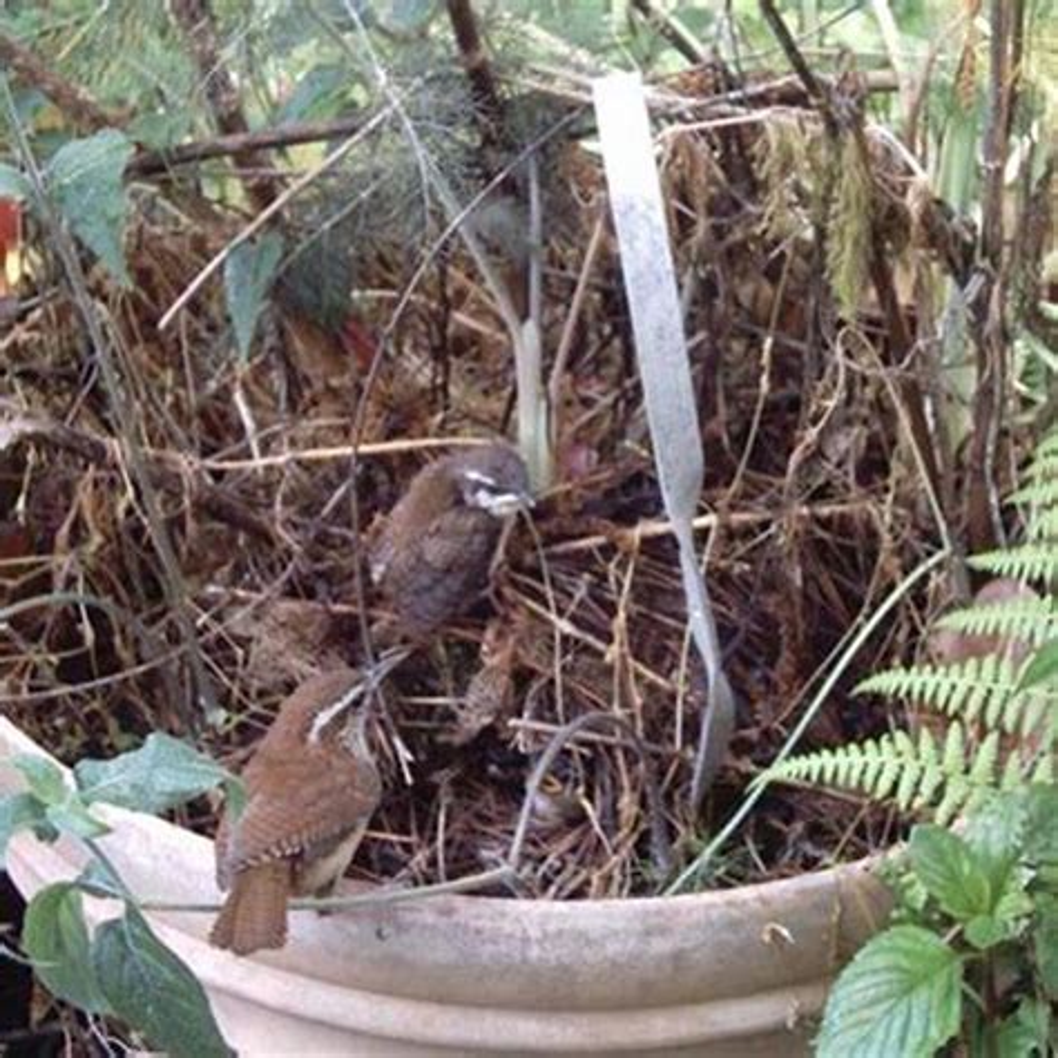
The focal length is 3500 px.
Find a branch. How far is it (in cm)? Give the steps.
Pixel: (244, 143)
Endpoints: (128, 166), (369, 119)
Size in pixels = sqrt((369 - 128)^2 + (166 - 119)^2) = 246 px
True size: about 10.2 cm
Depth = focal length * true size / size in pixels = 3500 * 10.2 / 246 = 145.1 cm
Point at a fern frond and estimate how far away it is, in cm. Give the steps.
Pixel: (905, 771)
Endpoints: (771, 768), (994, 771)
Size in pixels = sqrt((994 - 771)^2 + (771 - 768)^2) = 223 px
True size: about 8.4 cm
Depth = focal length * true size / size in pixels = 3500 * 8.4 / 223 = 131.8 cm
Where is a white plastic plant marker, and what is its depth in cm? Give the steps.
Pixel: (666, 376)
Endpoints: (619, 74), (699, 797)
Size in pixels = sqrt((699 - 619)^2 + (797 - 74)^2) = 727 px
True size: about 26.5 cm
Depth = focal length * true size / size in pixels = 3500 * 26.5 / 727 = 127.6 cm
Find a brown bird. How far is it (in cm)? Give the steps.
Pixel: (297, 809)
Endpoints: (237, 954), (393, 652)
Size in pixels = sqrt((393 - 237)^2 + (954 - 652)^2) = 340 px
True size: about 12.6 cm
Depth = focal length * true size / size in pixels = 3500 * 12.6 / 340 = 129.7 cm
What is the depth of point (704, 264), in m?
1.48
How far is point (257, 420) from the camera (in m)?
1.55
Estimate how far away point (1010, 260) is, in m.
1.39
